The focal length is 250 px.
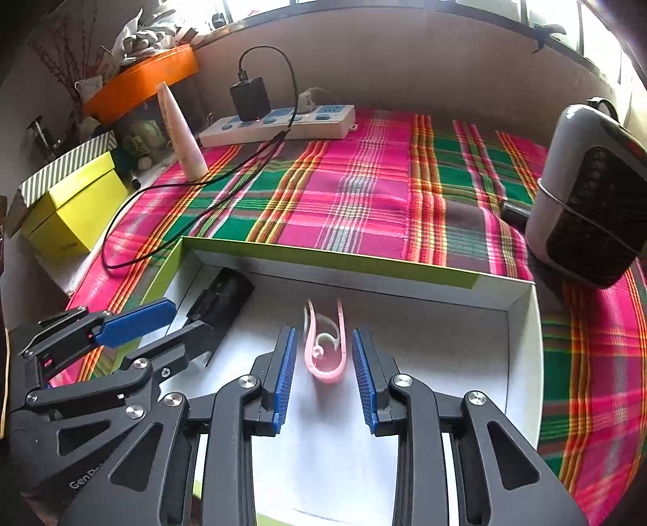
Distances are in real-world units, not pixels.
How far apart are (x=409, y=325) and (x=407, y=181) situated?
0.145 metres

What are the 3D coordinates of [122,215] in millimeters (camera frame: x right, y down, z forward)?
(-308, -86, 288)

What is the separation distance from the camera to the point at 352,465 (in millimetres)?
99

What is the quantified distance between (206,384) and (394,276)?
0.134 meters

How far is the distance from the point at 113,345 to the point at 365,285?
0.520 feet

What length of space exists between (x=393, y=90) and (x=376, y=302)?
1.301 ft

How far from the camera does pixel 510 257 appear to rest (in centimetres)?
15.3

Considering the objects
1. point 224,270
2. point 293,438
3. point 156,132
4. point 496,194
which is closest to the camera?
point 293,438

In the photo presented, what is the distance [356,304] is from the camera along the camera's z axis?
152 mm

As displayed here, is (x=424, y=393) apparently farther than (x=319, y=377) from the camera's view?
No

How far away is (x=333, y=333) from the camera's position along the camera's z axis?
0.132m

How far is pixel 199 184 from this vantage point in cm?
27.1

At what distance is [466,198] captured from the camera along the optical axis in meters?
0.194

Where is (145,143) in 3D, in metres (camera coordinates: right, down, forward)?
(-0.346, -0.250, 0.350)

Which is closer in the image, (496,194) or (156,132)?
(496,194)

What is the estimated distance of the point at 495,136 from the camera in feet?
0.880

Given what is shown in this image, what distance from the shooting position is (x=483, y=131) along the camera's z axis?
0.277m
